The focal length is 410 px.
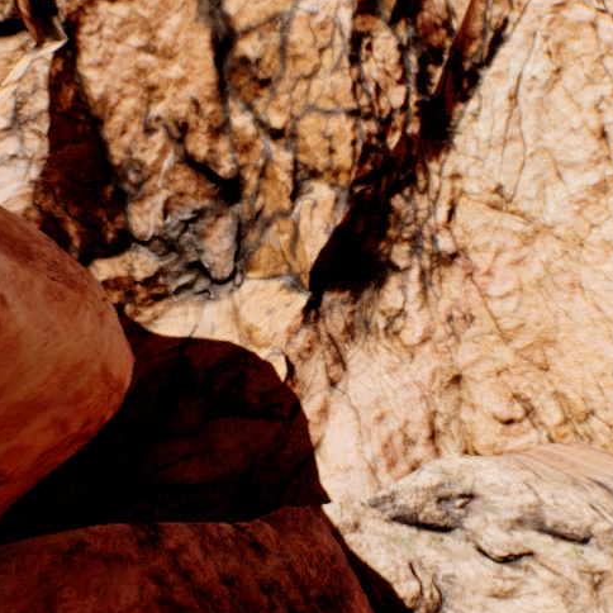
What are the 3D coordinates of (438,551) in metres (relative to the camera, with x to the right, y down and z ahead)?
(3.20, 5.94, 9.34)

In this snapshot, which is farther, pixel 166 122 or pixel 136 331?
pixel 166 122

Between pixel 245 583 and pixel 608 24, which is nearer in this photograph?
pixel 245 583

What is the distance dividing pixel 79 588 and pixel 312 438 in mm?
6816

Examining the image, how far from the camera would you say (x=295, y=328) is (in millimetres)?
13230

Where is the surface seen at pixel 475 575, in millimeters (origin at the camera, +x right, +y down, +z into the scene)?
(3907, 6241, 8896)

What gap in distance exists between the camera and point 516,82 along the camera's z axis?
1596 centimetres

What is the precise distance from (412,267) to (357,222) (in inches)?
102

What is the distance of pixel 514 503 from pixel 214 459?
7.36m

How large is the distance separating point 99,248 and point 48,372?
10.8 meters

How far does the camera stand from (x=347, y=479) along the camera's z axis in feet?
35.1

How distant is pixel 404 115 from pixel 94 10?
11125 mm

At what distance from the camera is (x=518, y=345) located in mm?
13980

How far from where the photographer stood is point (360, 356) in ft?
46.7

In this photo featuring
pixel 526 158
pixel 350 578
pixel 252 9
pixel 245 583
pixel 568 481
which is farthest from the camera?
pixel 526 158

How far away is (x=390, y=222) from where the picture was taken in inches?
570

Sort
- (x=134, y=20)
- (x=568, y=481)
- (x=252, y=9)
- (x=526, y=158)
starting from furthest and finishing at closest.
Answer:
(x=526, y=158) → (x=134, y=20) → (x=252, y=9) → (x=568, y=481)

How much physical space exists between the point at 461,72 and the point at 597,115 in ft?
17.9

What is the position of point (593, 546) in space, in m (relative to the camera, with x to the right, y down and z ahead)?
(6.26, 5.27, 8.51)

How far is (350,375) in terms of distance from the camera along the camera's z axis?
13.5m

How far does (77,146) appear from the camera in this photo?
14597 millimetres

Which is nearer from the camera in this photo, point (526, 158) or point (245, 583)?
point (245, 583)

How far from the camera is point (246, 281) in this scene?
15319 mm
